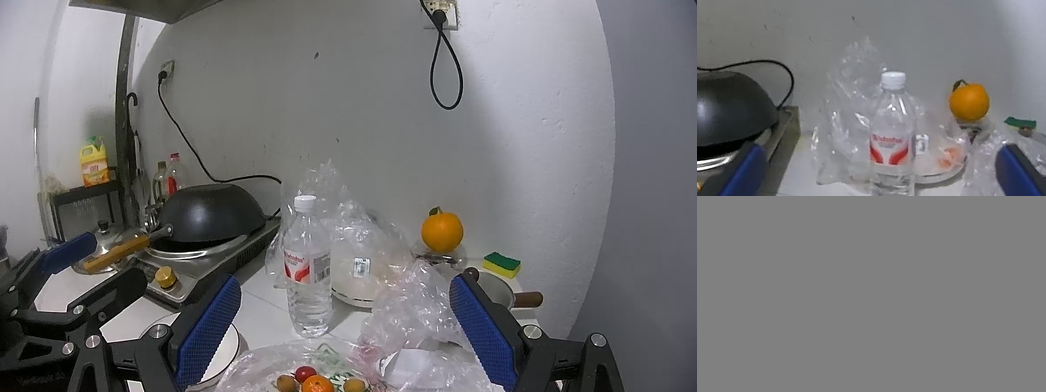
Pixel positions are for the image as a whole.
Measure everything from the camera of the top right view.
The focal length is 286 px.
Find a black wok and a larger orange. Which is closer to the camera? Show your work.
Black wok: pixel (711, 109), depth ≈ 44.2 cm
Larger orange: pixel (969, 101), depth ≈ 61.6 cm
Comparison: 44.2 < 61.6
Closer: black wok
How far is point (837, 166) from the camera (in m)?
0.495
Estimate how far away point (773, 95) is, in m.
0.708
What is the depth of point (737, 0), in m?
0.667
